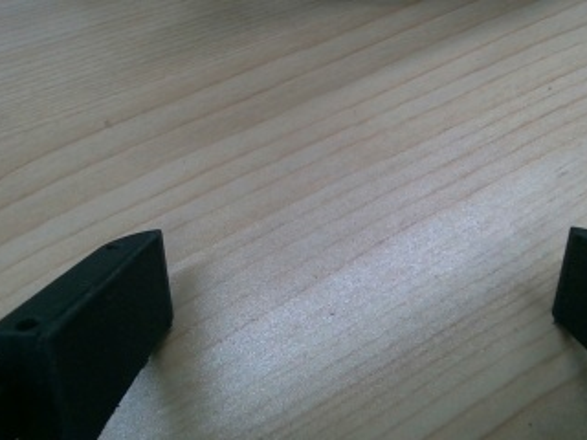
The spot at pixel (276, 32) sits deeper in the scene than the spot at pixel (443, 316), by 60 millimeters.
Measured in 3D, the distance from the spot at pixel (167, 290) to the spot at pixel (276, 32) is 129 millimeters.
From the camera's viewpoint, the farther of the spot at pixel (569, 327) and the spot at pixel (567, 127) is the spot at pixel (567, 127).
